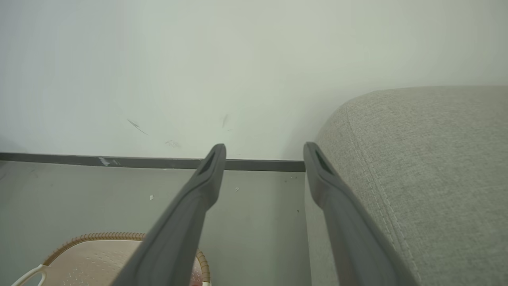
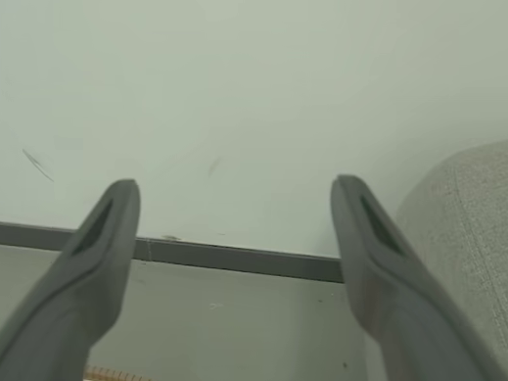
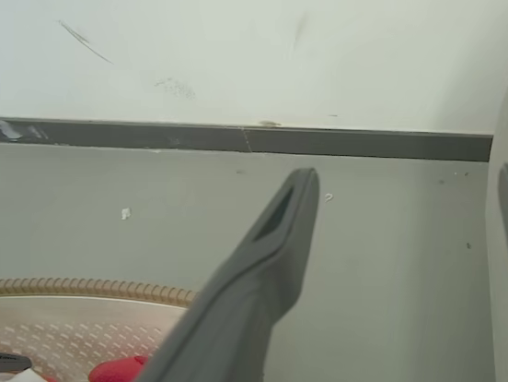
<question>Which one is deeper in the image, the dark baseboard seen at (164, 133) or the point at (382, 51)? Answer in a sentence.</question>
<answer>That would be the dark baseboard seen at (164, 133).</answer>
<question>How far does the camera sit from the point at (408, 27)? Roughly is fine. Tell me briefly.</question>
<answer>Approximately 402 mm.</answer>
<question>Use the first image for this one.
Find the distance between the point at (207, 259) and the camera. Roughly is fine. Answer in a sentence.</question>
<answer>I'd estimate 415 mm.</answer>
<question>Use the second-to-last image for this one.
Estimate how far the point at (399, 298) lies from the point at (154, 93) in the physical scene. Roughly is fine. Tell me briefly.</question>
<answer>497 mm</answer>
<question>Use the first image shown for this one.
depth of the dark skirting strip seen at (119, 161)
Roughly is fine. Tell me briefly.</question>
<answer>628 mm from the camera.</answer>
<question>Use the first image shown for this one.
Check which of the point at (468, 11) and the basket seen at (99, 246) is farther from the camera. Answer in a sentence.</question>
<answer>The basket seen at (99, 246) is the farther one.</answer>
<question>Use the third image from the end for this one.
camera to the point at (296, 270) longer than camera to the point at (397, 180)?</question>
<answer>yes</answer>
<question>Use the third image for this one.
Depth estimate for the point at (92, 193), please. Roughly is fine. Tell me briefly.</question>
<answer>Roughly 637 mm.</answer>
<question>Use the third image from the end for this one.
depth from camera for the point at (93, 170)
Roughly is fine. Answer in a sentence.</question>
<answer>The depth is 642 mm.</answer>
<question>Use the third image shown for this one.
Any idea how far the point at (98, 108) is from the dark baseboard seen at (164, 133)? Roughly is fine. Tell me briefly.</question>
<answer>roughly 83 mm</answer>
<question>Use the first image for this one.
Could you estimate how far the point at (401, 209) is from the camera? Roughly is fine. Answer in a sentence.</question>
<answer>That's 131 mm.</answer>
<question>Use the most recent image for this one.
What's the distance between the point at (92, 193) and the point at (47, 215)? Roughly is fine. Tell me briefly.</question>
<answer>Approximately 54 mm.</answer>
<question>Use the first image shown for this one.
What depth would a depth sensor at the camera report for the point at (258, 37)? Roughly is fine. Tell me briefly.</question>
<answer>Somewhere near 337 mm.</answer>
